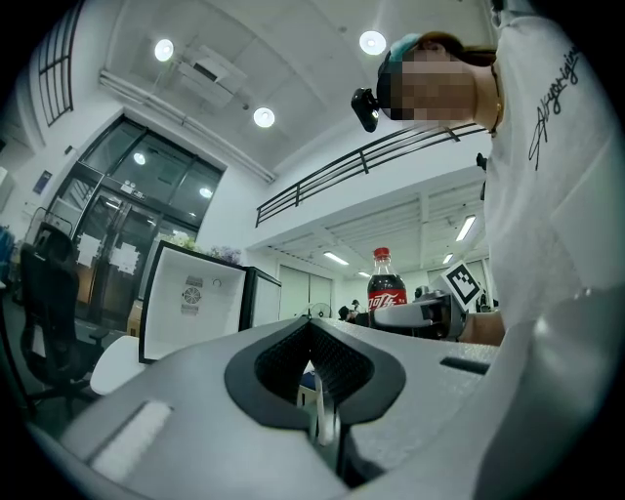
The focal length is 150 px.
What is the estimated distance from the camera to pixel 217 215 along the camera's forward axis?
10.214 feet

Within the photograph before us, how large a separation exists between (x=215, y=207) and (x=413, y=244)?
5.08 m

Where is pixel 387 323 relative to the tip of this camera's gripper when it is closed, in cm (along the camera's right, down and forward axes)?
(8.7, 4.2, 5.1)

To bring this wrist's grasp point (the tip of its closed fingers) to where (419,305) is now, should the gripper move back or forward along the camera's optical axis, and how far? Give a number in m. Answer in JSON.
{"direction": "forward", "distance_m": 0.046}

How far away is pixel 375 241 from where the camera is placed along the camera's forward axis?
3411 millimetres

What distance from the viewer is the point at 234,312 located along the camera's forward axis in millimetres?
624

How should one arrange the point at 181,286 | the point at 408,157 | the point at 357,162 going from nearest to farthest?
1. the point at 181,286
2. the point at 408,157
3. the point at 357,162

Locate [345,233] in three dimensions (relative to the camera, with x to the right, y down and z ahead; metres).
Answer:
(0.741, -0.307, 3.181)

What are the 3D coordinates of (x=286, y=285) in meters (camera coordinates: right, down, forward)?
(-0.799, 1.222, 4.630)

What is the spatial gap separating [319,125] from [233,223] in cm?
334.5

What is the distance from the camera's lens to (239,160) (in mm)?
3555

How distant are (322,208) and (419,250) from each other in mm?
3275

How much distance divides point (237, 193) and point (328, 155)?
8.241 feet

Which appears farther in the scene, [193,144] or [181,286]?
[193,144]

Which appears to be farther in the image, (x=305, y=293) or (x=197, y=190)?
(x=305, y=293)

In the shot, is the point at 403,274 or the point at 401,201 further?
the point at 403,274

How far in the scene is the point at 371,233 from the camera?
311.1cm

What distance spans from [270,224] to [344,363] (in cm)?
345.2

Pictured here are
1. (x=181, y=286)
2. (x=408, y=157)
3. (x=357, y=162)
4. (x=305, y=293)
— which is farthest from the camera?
(x=305, y=293)

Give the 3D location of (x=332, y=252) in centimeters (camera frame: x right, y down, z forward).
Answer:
(55.0, 12.1, 381.8)

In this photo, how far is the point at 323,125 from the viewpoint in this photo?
3.17m

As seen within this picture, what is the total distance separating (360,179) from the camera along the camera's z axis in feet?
7.20

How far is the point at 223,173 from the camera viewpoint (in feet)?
11.64

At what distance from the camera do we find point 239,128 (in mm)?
3091

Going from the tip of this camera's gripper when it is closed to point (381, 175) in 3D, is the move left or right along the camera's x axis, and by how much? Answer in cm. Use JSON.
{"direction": "right", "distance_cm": 104.2}

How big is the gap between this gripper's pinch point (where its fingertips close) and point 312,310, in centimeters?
547.3

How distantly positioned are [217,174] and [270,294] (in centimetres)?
423.0
